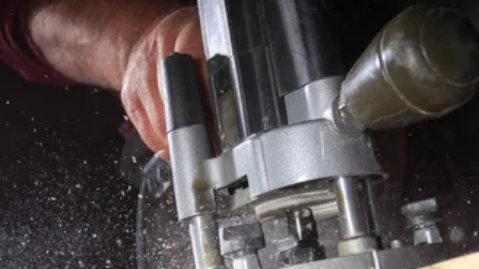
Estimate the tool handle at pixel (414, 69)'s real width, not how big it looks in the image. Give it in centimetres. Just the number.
4.6

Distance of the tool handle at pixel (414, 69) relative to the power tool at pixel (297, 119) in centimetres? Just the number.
13.9

